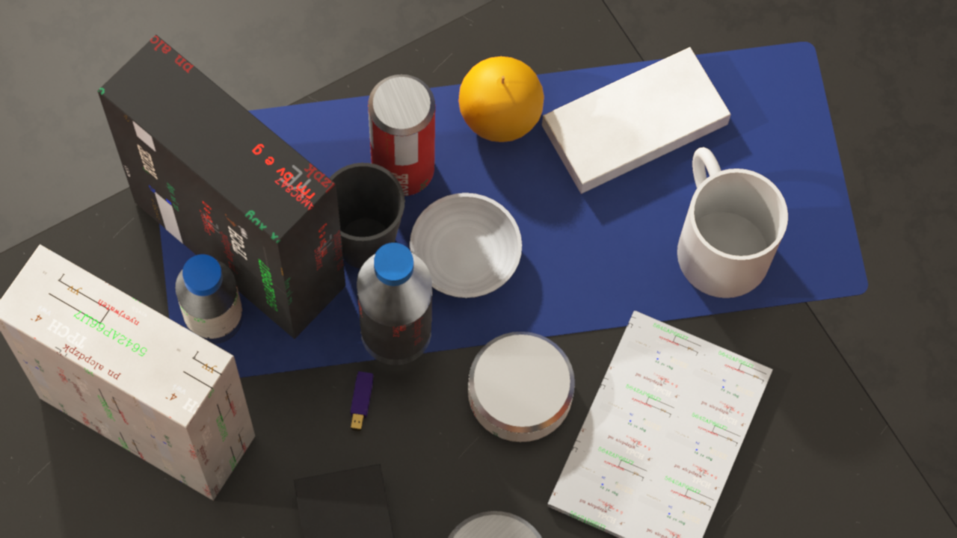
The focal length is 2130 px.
Operator: is point <908, 217> nearer to camera compared to the box at <635, 119>
Robot: no
Operator: is point <54, 122> nearer to camera compared to point <430, 530>
Robot: no
Operator: is the bowl at <466, 244> nearer to camera compared to point <914, 194>
Robot: yes
Operator: Depth of the bottle at <395, 305> from the viewer in m? Digits only.
Robot: 1.62
